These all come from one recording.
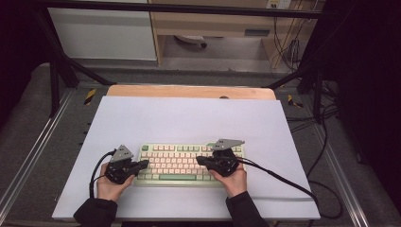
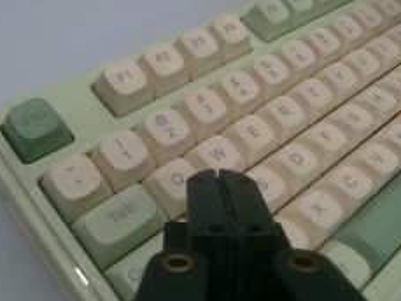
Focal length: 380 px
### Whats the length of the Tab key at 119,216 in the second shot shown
2.6 centimeters

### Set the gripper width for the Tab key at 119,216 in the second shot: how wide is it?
1.6 centimeters

